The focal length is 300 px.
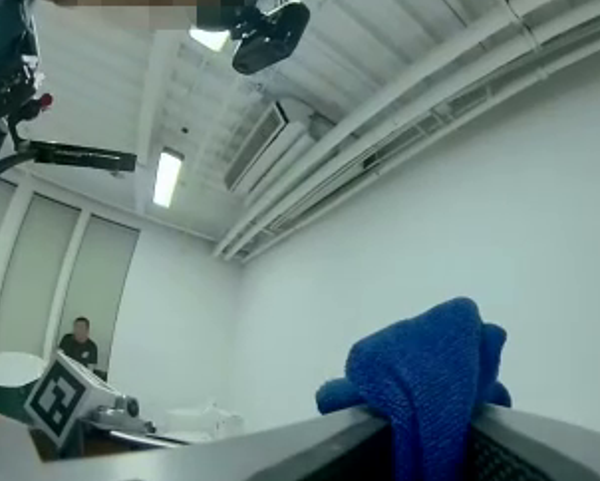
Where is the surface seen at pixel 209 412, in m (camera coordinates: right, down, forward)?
(-1.062, 1.755, 3.108)

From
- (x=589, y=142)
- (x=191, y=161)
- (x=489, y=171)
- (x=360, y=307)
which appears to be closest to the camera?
(x=589, y=142)

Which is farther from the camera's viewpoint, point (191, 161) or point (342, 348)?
point (191, 161)

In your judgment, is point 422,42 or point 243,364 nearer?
point 422,42

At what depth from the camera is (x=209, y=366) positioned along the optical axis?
396.6 centimetres

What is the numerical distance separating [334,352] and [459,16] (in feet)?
7.080

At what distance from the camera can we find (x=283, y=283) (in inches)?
122.64

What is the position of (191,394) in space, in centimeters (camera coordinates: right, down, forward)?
(-146.3, 185.6, 374.5)

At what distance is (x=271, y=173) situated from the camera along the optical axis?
2.608 meters

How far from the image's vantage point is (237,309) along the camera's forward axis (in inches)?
172.65

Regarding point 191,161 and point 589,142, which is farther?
point 191,161

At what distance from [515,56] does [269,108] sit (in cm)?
155.4

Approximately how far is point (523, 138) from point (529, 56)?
1.392ft

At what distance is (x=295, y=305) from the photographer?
2715mm

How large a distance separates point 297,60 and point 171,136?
4.950 ft

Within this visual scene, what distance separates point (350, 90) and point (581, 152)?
150.1 cm

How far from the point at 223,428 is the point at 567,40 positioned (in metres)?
3.468

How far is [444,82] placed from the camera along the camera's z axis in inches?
49.97

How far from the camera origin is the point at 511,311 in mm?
945

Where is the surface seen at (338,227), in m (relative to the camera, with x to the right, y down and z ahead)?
(0.301, -0.105, 2.439)

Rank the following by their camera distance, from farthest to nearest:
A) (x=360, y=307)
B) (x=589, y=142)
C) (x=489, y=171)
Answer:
(x=360, y=307) → (x=489, y=171) → (x=589, y=142)

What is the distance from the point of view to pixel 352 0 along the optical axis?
1380mm

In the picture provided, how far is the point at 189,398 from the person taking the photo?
3.714 metres
